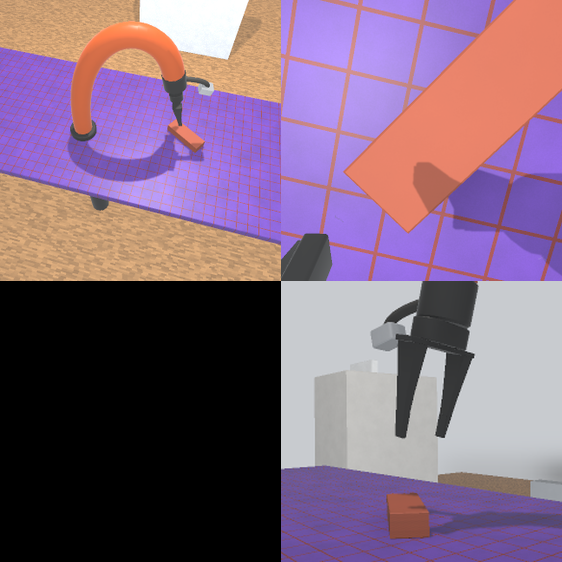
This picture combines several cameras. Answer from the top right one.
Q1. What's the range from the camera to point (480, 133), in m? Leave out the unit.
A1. 0.198

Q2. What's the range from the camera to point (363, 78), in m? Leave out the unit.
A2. 0.228

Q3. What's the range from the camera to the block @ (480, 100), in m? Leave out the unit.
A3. 0.195

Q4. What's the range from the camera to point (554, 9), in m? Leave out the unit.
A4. 0.186

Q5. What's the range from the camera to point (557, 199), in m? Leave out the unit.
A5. 0.228

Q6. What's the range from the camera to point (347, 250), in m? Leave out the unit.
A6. 0.245

